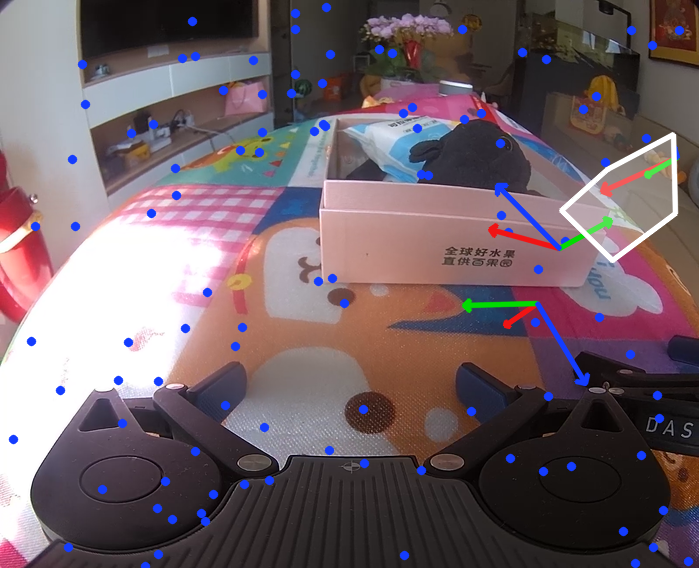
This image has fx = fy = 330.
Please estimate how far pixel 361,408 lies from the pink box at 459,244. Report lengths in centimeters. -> 11.0
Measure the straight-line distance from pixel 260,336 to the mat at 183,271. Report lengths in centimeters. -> 9.3
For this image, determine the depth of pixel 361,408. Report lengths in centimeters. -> 14.6
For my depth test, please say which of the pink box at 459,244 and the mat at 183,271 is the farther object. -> mat
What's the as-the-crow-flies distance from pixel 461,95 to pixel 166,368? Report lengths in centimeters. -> 59.1
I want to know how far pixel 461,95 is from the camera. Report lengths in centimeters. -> 48.7
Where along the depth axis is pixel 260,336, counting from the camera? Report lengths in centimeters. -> 17.9
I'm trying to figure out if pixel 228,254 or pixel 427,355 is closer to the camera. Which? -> pixel 427,355
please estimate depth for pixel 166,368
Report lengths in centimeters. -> 15.7
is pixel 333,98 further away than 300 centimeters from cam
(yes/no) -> Yes.
